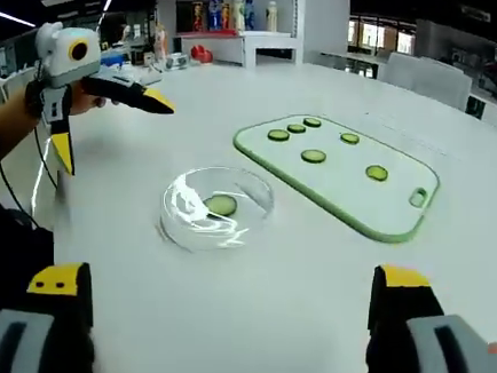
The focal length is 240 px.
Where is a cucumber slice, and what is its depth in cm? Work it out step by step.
Pixel: (221, 204)
Edge pixels: (206, 205), (236, 205)
Size in pixels = 236 - 206 = 30 px
Real size ~ 2.9 cm
Distance = focal length * real size / size in pixels = 240 * 2.9 / 30 = 23.2 cm
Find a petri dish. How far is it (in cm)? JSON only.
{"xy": [198, 229], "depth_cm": 21.0}
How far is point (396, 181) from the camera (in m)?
0.25
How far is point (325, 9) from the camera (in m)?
2.48
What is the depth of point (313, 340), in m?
0.11
